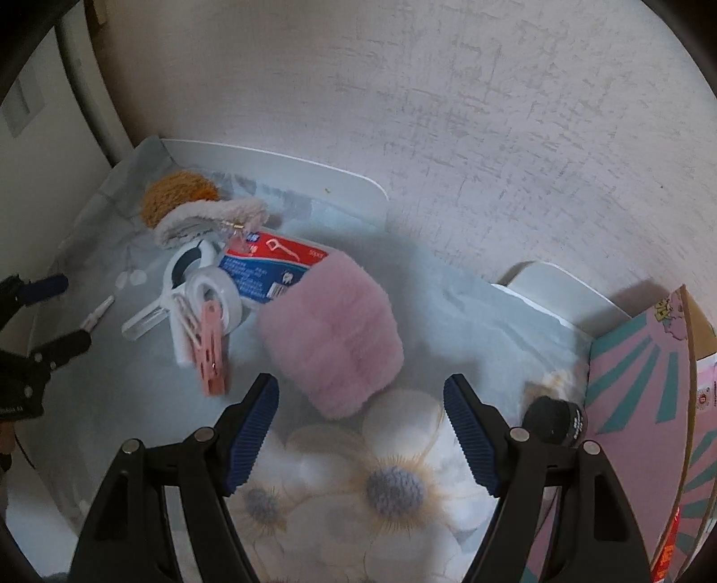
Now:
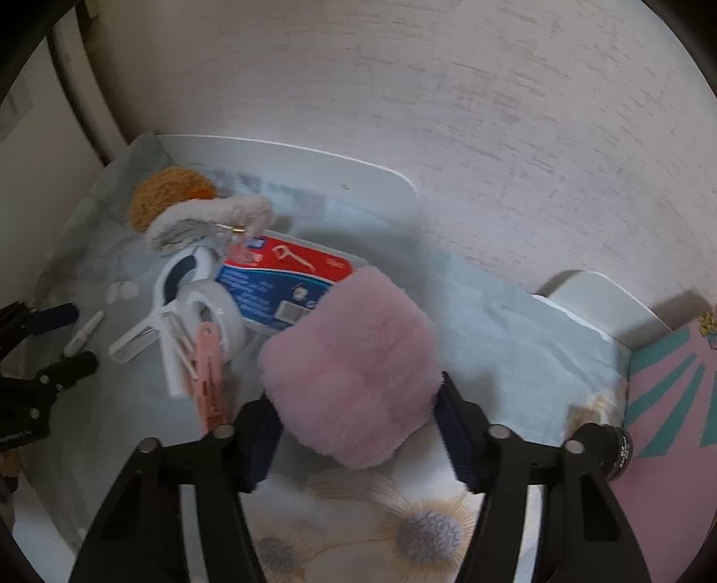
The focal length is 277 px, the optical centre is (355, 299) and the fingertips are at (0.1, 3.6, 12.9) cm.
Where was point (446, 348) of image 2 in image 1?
[410, 325]
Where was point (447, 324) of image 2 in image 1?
[412, 306]
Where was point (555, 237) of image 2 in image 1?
[509, 232]
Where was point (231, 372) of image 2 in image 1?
[230, 343]
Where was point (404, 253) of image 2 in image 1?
[376, 245]
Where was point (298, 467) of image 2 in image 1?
[282, 422]
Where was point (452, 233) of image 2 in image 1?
[418, 229]
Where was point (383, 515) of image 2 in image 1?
[354, 468]
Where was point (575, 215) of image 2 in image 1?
[524, 212]
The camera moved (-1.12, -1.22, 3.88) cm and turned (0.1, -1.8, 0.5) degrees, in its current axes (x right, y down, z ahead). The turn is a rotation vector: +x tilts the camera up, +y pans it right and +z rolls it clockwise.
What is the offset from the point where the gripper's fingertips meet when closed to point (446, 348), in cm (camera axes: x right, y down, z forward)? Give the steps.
Match in image 1: (410, 325)
Lens distortion: too large to triangulate
Depth by eye ≈ 17.5 cm
Right of the camera ≈ 6.0 cm
Down from the camera ≈ 3.2 cm
From the fingertips = (right, down, depth) - fingertips = (6.0, 3.2, 17.5) - (0.1, 3.6, 12.9) = (5.9, -0.4, 4.6) cm
Is that point where the fingertips would close? no
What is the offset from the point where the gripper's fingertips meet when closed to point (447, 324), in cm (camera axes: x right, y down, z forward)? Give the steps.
Match in image 1: (412, 306)
Lens distortion: too large to triangulate
Depth by eye ≈ 18.2 cm
Right of the camera ≈ 6.4 cm
Down from the camera ≈ 1.7 cm
From the fingertips = (right, down, depth) - fingertips = (6.4, 1.7, 18.2) - (0.1, 3.6, 12.9) = (6.3, -1.9, 5.3) cm
Is that point where the fingertips would close? no
